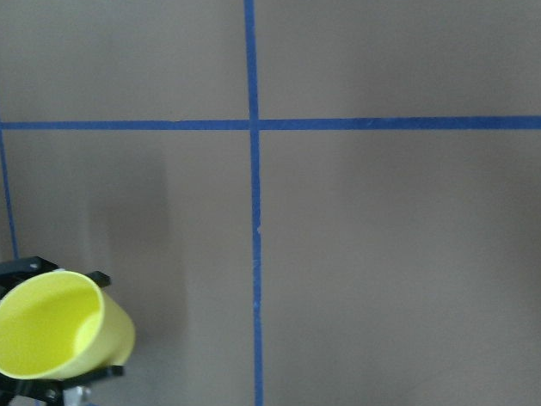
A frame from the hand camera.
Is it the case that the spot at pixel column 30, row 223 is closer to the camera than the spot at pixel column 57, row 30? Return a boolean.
false
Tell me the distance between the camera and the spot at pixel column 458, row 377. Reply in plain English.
From the lens, the spot at pixel column 458, row 377 is about 33.7 cm away.
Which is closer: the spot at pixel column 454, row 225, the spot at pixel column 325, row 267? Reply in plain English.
From the camera's viewpoint, the closer of the spot at pixel column 454, row 225 and the spot at pixel column 325, row 267 is the spot at pixel column 454, row 225.
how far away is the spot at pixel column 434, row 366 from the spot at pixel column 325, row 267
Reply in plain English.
A string stretched from the spot at pixel column 325, row 267 to the spot at pixel column 434, row 366 would measure 12.5 cm.
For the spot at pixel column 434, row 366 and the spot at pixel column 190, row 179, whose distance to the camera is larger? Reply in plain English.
Comparing the spot at pixel column 190, row 179 and the spot at pixel column 434, row 366, the more distant object is the spot at pixel column 190, row 179.
